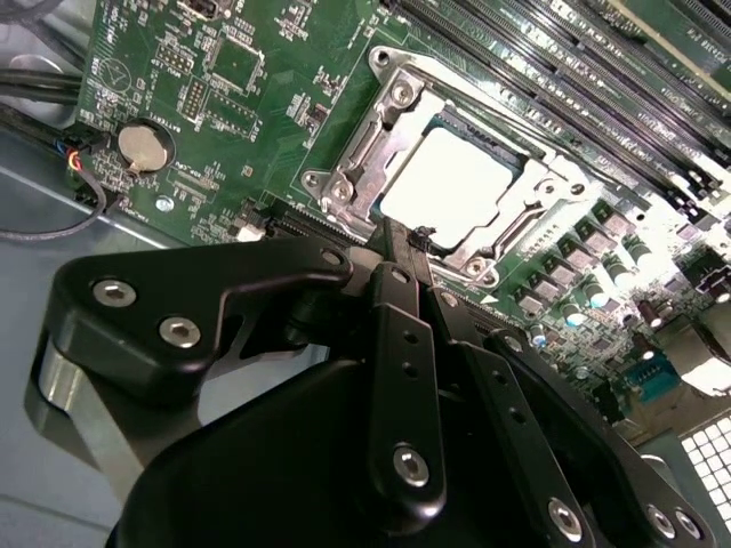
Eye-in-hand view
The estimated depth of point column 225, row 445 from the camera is 0.063m.
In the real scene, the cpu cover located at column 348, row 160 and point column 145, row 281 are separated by 0.115m, point to point.
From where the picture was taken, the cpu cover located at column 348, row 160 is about 0.179m away.
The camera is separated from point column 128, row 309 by 0.071m.
